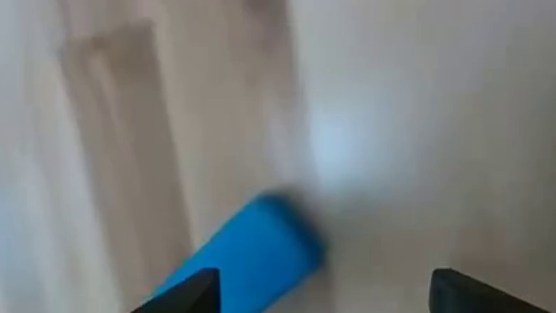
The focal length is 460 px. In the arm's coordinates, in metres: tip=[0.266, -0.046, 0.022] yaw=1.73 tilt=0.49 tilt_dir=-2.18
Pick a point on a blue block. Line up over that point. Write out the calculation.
Blue block: pixel (243, 268)
Where the gripper would land: (345, 282)
Gap right in the image: about -0.025 m
Gap up in the image: about 0.004 m
Image right, in the arm's axes = (cos(yaw), sin(yaw)) = (cos(1.73), sin(1.73)) = (-0.159, 0.987)
Image up, in the arm's axes = (-sin(yaw), cos(yaw)) = (-0.987, -0.159)
Move = gap right * image right + gap up * image up = -0.025 * (-0.159, 0.987) + 0.004 * (-0.987, -0.159) = (0.000, -0.025) m
New position = tip + move = (0.266, -0.046) + (0.000, -0.025) = (0.266, -0.071) m
Distance to move = sqrt(0.000^2 + (-0.025)^2) = 0.025 m
Lined up already (within 0.02 m)? 0.025 >= 0.02, so no
